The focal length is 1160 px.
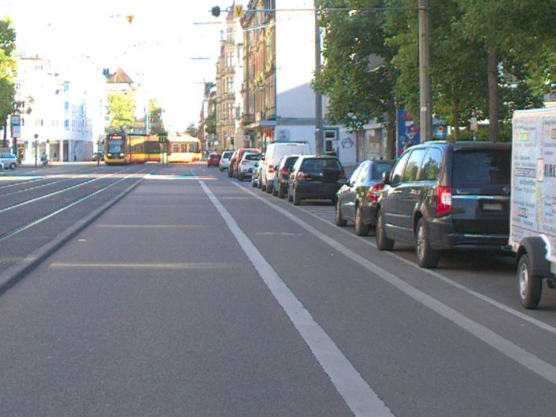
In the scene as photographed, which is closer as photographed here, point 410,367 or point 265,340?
point 410,367

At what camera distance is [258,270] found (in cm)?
1568

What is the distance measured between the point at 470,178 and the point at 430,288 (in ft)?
8.14

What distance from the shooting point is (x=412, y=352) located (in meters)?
9.35

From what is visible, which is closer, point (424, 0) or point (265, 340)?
point (265, 340)

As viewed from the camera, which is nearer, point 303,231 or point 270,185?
point 303,231

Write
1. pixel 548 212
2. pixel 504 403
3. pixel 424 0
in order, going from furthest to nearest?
pixel 424 0, pixel 548 212, pixel 504 403

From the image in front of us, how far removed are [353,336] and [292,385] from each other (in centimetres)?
227

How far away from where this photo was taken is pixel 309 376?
323 inches

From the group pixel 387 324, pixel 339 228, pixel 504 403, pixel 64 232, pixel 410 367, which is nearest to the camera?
pixel 504 403

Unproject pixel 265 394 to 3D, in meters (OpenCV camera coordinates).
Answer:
(-0.08, 1.14, 7.53)

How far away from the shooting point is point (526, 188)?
43.8ft

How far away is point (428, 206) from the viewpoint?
16.1 metres

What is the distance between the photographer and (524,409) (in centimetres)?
735

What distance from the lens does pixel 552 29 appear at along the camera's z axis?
28256 mm

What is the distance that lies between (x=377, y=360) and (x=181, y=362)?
1495mm

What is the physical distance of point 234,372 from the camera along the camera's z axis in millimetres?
8409

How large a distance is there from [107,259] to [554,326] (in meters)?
7.61

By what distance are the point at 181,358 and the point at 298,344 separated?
1272mm

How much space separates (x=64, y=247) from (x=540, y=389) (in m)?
11.5

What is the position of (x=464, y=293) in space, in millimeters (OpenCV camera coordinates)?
(2112, 924, 13493)

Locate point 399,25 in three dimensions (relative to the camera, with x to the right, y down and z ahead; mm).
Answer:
(4222, -6078, 40604)

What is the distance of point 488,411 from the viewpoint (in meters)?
7.25
